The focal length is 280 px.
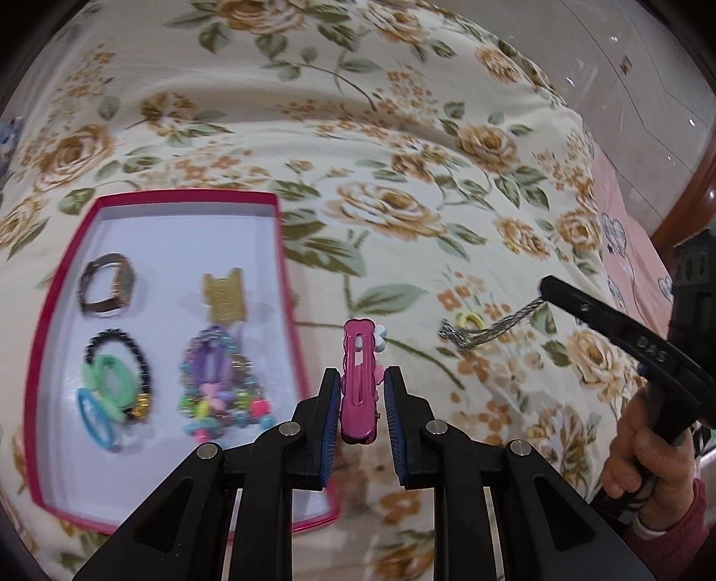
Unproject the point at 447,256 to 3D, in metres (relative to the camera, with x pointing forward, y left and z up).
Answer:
(0.318, -0.102, 0.059)

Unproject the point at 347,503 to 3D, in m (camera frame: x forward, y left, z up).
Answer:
(0.140, 0.009, -0.123)

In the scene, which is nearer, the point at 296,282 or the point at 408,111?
the point at 296,282

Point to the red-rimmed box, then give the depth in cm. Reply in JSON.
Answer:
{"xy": [283, 287], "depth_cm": 20.6}

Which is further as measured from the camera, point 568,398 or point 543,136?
point 543,136

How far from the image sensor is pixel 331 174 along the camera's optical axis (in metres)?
0.346

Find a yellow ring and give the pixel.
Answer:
[471,317]

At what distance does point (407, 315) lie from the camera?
0.250 m

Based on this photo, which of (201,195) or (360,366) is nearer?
(360,366)

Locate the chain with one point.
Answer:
[488, 333]

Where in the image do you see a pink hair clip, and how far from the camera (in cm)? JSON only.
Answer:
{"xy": [359, 380], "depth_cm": 11.8}

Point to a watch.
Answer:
(108,286)

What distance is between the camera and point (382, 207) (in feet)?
1.095

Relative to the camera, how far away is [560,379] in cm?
25.2

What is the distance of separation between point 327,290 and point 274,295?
48 mm

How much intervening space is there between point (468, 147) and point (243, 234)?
53.7 centimetres

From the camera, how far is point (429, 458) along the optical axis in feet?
0.228

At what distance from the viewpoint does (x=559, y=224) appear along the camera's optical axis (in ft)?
1.785

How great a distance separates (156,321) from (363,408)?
170mm

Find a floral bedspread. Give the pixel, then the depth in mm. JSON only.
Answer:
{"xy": [403, 134], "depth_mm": 475}

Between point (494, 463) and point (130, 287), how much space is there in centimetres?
25.6

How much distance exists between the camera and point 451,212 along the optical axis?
391 mm

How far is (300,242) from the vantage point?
0.268m
